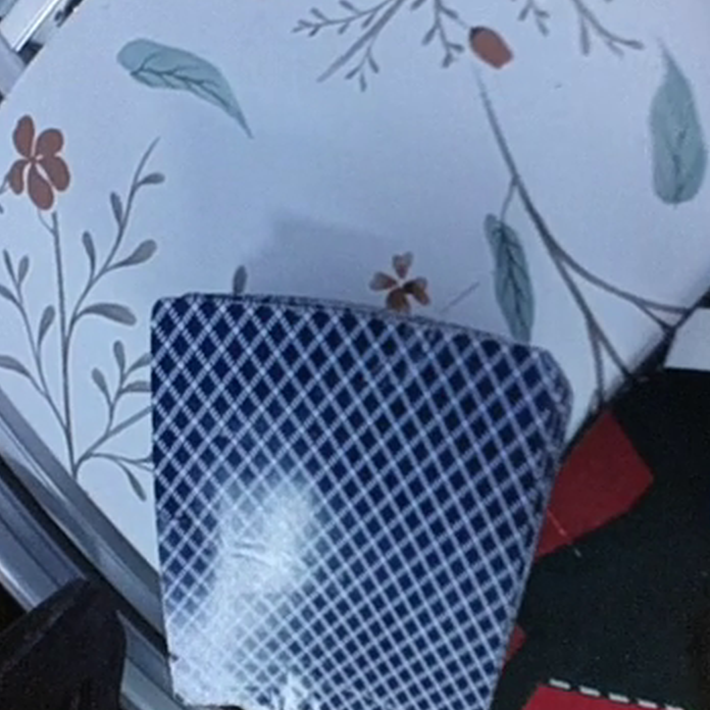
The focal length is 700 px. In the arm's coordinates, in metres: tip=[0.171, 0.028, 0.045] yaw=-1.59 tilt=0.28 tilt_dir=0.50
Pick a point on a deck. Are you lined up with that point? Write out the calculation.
Deck: at (347, 547)
Where the gripper would land: (414, 582)
Error right in the image ≈ -0.011 m
Error up in the image ≈ 0.005 m
Image right, in the arm's axes = (cos(yaw), sin(yaw)) = (cos(-1.59), sin(-1.59)) = (-0.019, -1.000)
Image up, in the arm's axes = (-sin(yaw), cos(yaw)) = (1.000, -0.019)
Move = error right × image right + error up × image up = -0.011 × (-0.019, -1.000) + 0.005 × (1.000, -0.019) = (0.005, 0.011) m
Goal = tip + move = (0.171, 0.028) + (0.005, 0.011) = (0.176, 0.039) m
Distance to move = √(0.005² + 0.011²) = 0.012 m
Lined up (within 0.02 m)? 0.012 < 0.02, so yes
